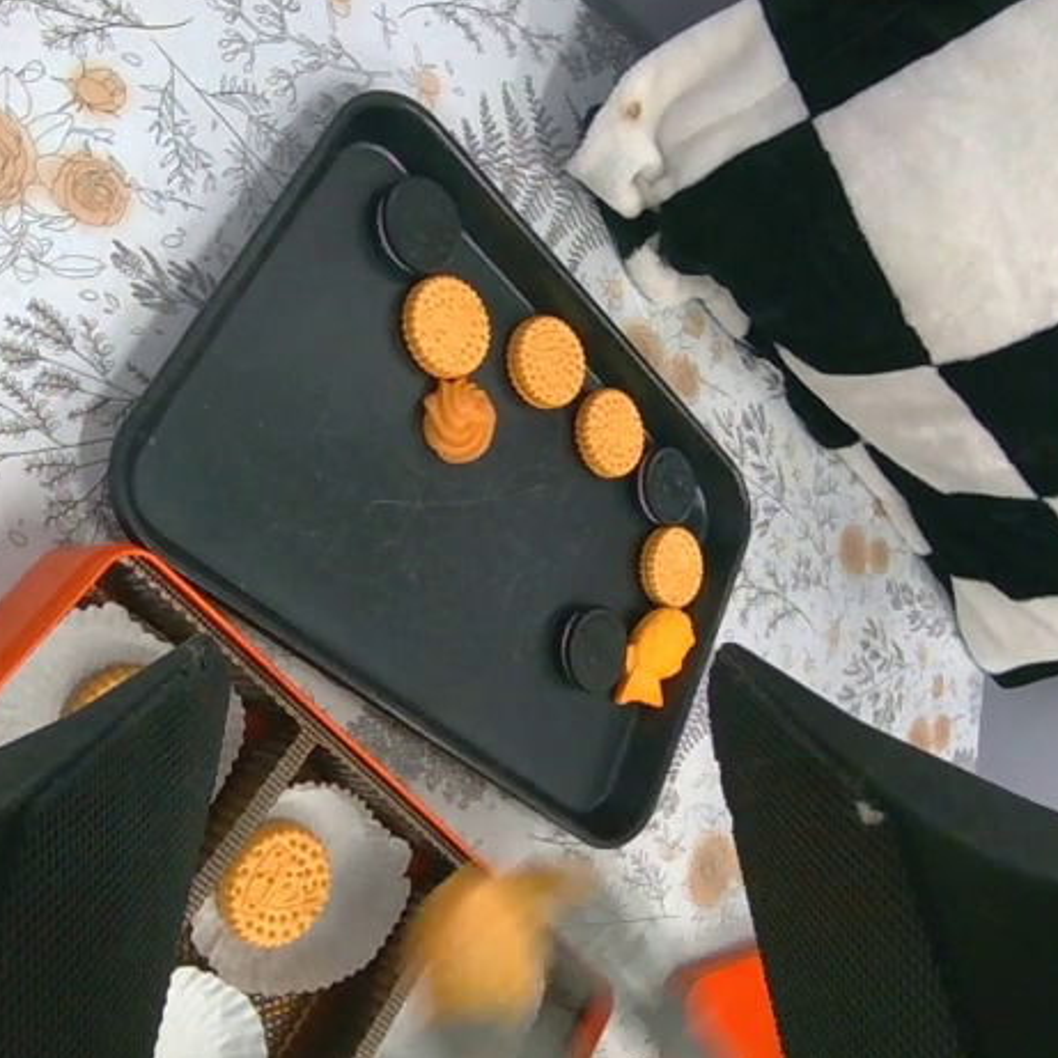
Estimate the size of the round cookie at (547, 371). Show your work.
Physical size ≈ 4.7 cm
Edges: (547, 317), (547, 409)
Apparent size = 409 − 317 = 92 px
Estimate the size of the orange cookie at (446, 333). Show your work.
Physical size ≈ 4.8 cm
Edges: (446, 276), (446, 377)
Apparent size = 377 − 276 = 101 px
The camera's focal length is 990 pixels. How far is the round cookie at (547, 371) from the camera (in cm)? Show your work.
Distance = focal length × physical size ÷ apparent size = 990 × 4.7 ÷ 92 = 50.6 cm
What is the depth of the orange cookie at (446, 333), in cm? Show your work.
Distance = focal length × physical size ÷ apparent size = 990 × 4.8 ÷ 101 = 47.0 cm
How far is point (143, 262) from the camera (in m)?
0.38
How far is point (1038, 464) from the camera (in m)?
0.58
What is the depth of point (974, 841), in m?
0.08
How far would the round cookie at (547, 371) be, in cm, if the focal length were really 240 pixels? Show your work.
Distance = focal length × physical size ÷ apparent size = 240 × 4.7 ÷ 92 = 12.3 cm
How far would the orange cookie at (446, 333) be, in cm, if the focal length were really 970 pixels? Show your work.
Distance = focal length × physical size ÷ apparent size = 970 × 4.8 ÷ 101 = 46.1 cm
